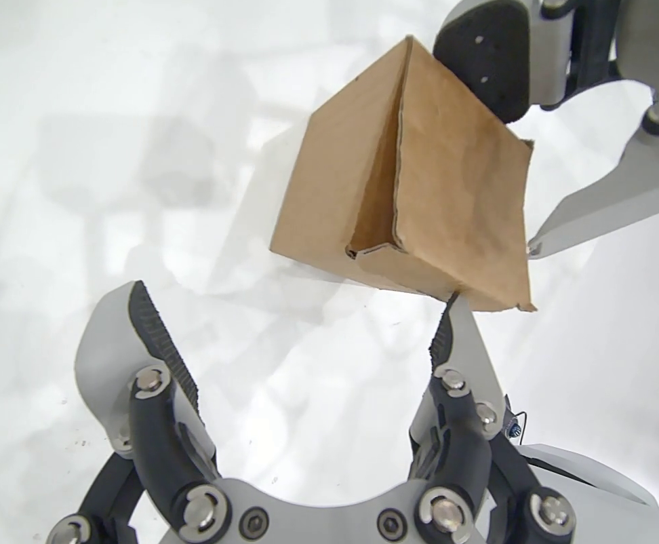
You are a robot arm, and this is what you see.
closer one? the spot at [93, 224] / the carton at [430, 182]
The carton at [430, 182] is closer to the camera.
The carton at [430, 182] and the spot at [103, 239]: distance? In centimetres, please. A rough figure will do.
Estimated: 14 centimetres.
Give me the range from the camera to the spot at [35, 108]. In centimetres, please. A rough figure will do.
Roughly 13 centimetres from the viewpoint.
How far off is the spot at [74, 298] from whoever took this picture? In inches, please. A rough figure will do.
I'd say 5 inches.
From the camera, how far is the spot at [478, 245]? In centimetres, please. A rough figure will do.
Approximately 12 centimetres.
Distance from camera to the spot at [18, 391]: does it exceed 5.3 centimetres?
yes
